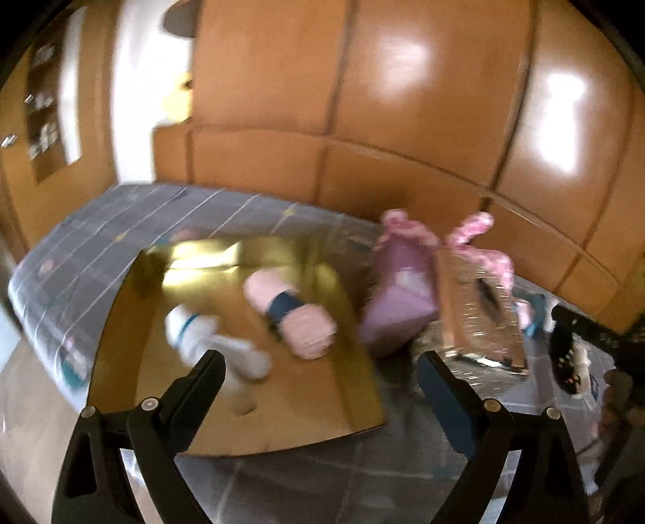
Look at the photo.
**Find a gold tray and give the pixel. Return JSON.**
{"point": [322, 410]}

